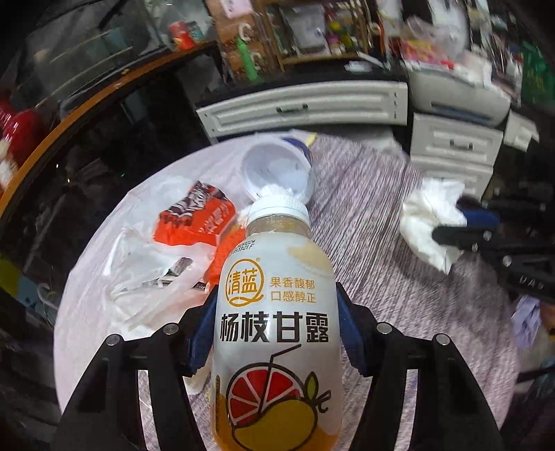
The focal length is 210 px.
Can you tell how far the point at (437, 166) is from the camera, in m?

Estimated at 0.572 m.

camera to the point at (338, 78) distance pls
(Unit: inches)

18.7 in from the camera.

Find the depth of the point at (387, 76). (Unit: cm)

41.7 cm, roughly.

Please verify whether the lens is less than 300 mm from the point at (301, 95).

No

